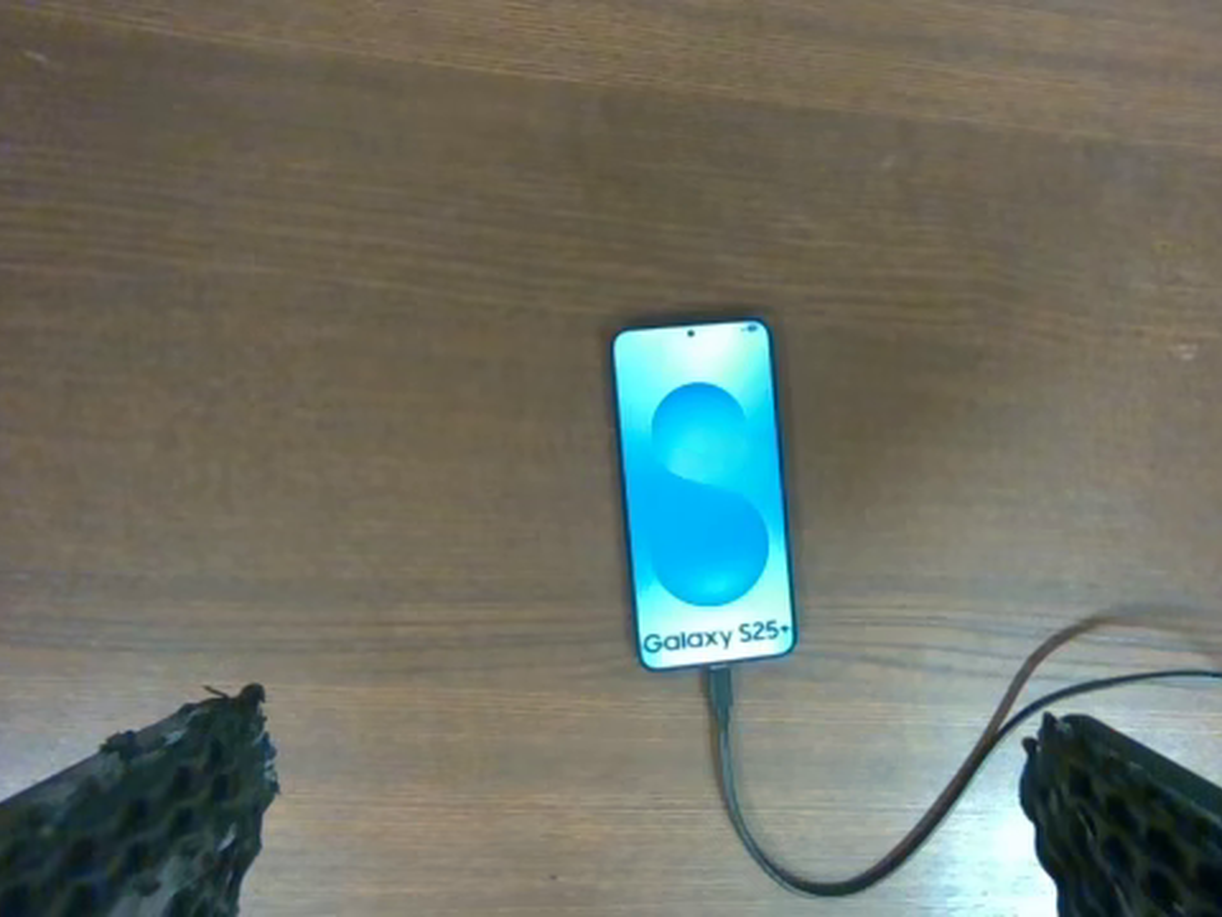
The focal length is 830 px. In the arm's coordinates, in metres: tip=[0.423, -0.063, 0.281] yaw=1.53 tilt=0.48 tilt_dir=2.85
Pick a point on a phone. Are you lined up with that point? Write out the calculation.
Phone: pixel (698, 411)
Where the gripper would land: (582, 537)
Offset right in the picture ≈ 0.053 m
Offset up in the picture ≈ 0.059 m
Picture right, in the arm's axes = (cos(yaw), sin(yaw)) = (cos(1.53), sin(1.53)) = (0.041, 0.999)
Picture up, in the arm's axes = (-sin(yaw), cos(yaw)) = (-0.999, 0.041)
Move = offset right × picture right + offset up × picture up = 0.053 × (0.041, 0.999) + 0.059 × (-0.999, 0.041) = (-0.057, 0.055) m
Target = tip + move = (0.423, -0.063) + (-0.057, 0.055) = (0.366, -0.008) m
Length of the move = √((-0.057)² + 0.055²) = 0.079 m
Lined up (within 0.02 m)? 0.079 ≥ 0.02, so no
